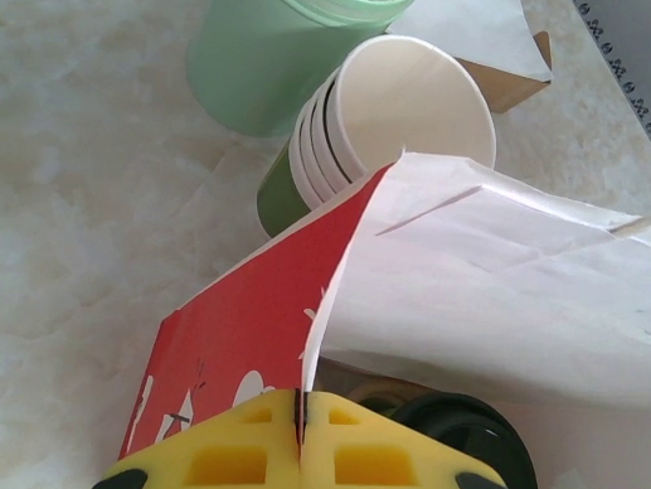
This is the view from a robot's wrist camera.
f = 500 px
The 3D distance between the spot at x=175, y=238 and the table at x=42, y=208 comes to 8.3 cm.
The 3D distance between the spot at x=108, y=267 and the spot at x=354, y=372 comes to 16.5 cm.
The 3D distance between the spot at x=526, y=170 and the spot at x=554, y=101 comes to 10.2 cm.
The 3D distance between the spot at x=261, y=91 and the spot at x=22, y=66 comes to 15.6 cm.
